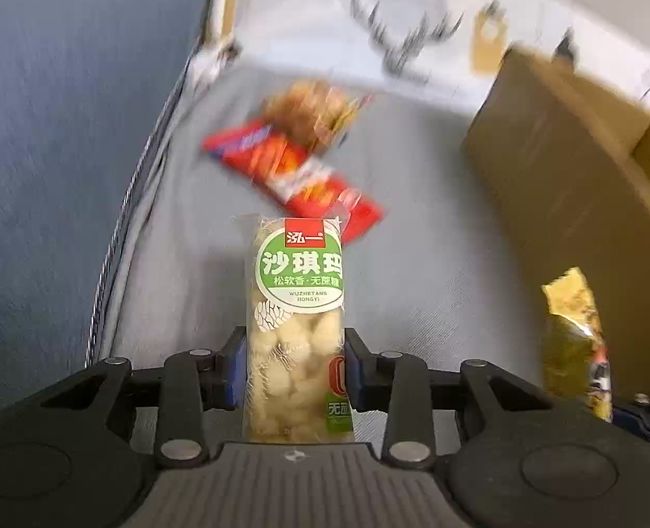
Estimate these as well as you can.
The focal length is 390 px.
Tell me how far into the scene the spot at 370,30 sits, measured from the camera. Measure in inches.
About 19.1 in.
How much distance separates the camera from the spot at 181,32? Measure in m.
Estimated at 0.278 m.
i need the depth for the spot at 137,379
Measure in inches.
It's 3.4 in away.
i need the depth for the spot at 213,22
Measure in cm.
It's 36.3 cm away.
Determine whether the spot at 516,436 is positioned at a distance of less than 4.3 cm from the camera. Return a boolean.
false
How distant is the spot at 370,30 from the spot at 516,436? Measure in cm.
Roughly 56.1 cm.
